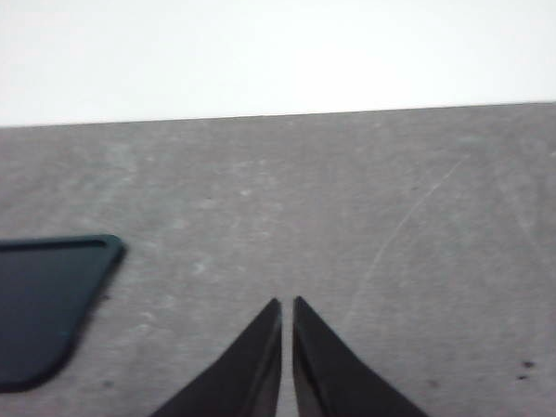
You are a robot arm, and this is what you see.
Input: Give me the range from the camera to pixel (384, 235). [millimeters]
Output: 384 mm.
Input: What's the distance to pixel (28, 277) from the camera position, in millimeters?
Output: 353 mm.
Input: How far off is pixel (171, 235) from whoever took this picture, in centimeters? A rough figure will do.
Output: 40 cm.
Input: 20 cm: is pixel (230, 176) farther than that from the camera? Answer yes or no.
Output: Yes.
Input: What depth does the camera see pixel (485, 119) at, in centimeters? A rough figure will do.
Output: 64 cm.
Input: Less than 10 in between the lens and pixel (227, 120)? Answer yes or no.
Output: No.
